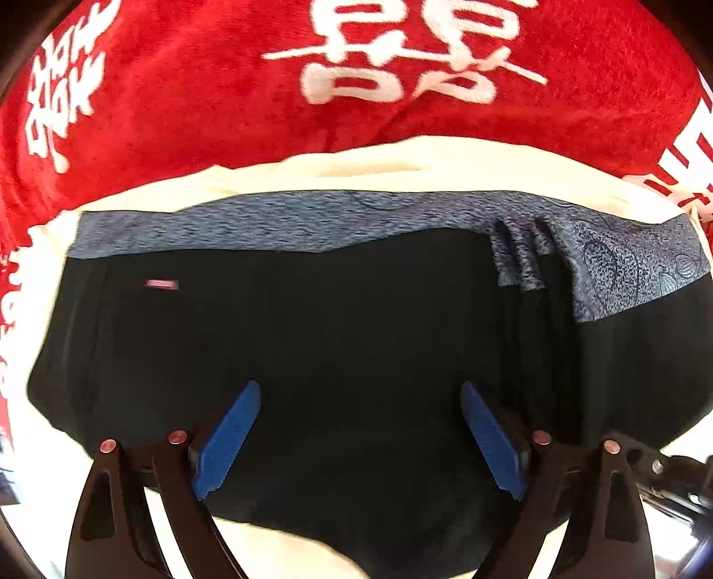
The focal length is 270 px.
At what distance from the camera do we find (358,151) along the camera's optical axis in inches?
5.66

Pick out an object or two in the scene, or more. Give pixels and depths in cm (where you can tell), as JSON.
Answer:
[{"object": "grey patterned waistband", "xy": [286, 222]}, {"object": "red blanket", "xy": [222, 79]}, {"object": "black pants", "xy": [339, 339]}, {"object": "cream cloth", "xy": [401, 165], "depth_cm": 14.0}]

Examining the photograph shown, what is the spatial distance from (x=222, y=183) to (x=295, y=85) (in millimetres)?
80

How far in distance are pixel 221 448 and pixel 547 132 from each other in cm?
25.2

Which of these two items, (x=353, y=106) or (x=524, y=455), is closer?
(x=524, y=455)

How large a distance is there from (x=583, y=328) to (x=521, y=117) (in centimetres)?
13.5

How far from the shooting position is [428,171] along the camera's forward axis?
5.42 inches

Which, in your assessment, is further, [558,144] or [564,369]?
[558,144]

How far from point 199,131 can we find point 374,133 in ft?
0.386

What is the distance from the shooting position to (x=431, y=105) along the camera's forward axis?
12.9 cm

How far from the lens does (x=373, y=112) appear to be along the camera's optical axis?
0.135m

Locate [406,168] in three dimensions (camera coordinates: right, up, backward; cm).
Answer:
(2.7, 7.6, -13.9)

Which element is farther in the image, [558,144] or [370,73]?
[558,144]

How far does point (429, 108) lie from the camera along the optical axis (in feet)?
0.430

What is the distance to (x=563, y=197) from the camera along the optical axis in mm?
130

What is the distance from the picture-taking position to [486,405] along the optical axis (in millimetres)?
91

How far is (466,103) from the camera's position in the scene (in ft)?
0.404

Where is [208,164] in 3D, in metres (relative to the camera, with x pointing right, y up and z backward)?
(-0.109, 0.101, -0.159)
